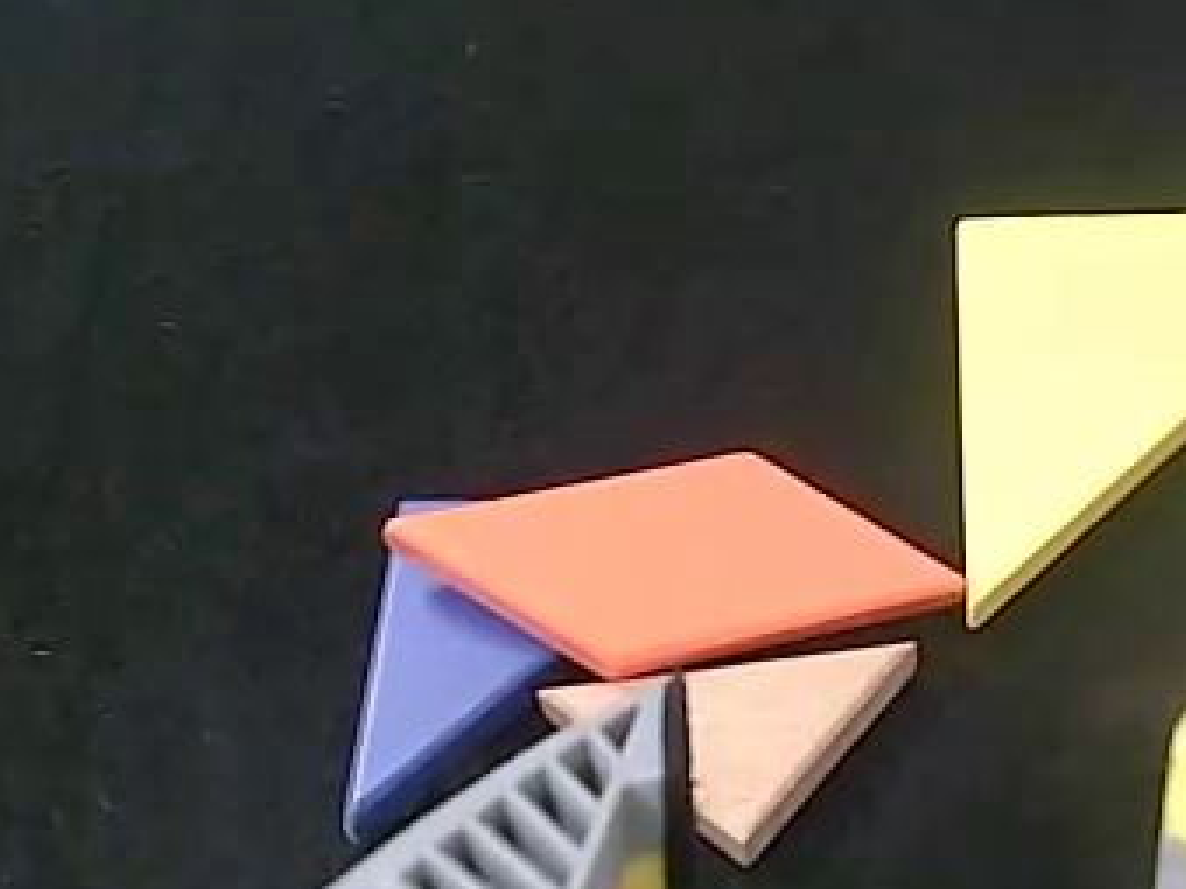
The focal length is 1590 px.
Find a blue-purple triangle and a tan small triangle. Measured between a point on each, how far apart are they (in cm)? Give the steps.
Blue-purple triangle: pixel (435, 694), depth ≈ 20.1 cm
Tan small triangle: pixel (781, 722), depth ≈ 19.6 cm
Offset across the image ≈ 4.4 cm
Depth offset = 20.1 - 19.6 = 0.5 cm
Total distance = √(offset across the image² + depth offset²) = √(4.4² + 0.5²) = 4.4 cm
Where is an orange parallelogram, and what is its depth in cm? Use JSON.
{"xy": [673, 561], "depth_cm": 20.3}
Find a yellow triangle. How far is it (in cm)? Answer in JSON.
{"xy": [1135, 348], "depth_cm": 22.7}
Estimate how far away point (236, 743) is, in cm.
20.9
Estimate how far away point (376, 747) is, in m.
0.20
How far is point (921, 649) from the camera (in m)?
0.21
